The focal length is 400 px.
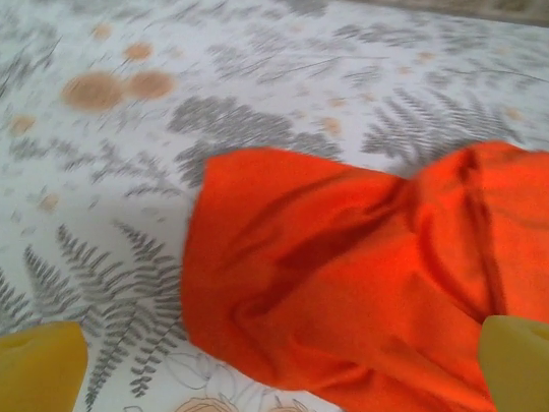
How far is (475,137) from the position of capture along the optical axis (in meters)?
0.34

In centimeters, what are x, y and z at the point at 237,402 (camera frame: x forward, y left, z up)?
(20.1, 1.9, -9.8)

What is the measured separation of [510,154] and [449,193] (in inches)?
2.63

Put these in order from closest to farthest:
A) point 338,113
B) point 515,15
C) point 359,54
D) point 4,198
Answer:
point 4,198 < point 338,113 < point 359,54 < point 515,15

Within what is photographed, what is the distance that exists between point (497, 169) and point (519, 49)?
239 mm

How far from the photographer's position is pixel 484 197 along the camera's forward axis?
259 millimetres

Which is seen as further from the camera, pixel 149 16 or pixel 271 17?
pixel 271 17

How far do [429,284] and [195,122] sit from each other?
0.19 meters

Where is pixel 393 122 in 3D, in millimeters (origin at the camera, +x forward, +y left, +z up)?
(326, -99, 69)

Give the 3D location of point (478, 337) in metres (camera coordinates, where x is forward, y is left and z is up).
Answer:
(0.212, -0.109, -0.070)

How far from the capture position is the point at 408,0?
0.46 meters

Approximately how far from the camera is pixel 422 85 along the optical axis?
0.36m

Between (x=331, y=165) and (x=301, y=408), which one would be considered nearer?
(x=301, y=408)

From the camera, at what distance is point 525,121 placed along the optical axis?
0.36 m

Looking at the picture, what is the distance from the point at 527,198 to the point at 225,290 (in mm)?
206

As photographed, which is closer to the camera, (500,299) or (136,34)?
(500,299)

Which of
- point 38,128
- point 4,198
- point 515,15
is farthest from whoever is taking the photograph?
point 515,15

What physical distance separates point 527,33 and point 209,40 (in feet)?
1.20

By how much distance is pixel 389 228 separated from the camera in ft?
0.80

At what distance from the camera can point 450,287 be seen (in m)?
0.23

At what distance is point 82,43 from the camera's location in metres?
0.31

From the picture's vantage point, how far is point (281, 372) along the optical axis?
19.4 cm

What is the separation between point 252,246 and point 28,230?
0.13m
